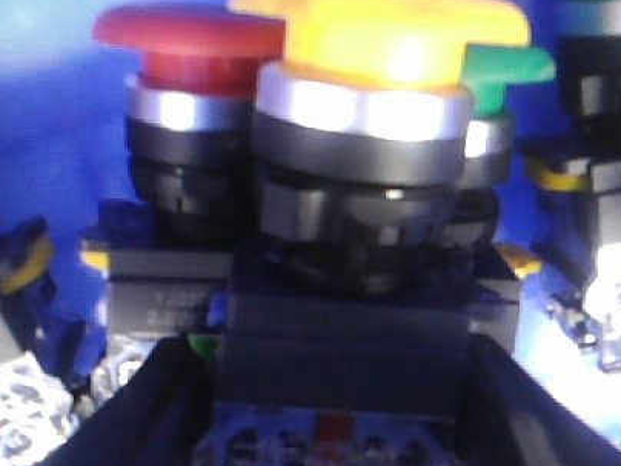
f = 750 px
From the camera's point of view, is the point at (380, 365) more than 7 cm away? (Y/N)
Y
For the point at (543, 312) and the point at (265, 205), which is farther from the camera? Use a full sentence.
Between the point at (265, 205) and the point at (543, 312), the one that lies farther from the camera is the point at (543, 312).
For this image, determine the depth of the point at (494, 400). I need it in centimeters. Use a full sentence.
The point at (494, 400) has a depth from the camera of 9.1 cm.
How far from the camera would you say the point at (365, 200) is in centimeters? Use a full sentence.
The point at (365, 200) is at a depth of 9.4 cm.
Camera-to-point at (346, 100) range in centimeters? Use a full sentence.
The point at (346, 100) is at a depth of 9.1 cm.
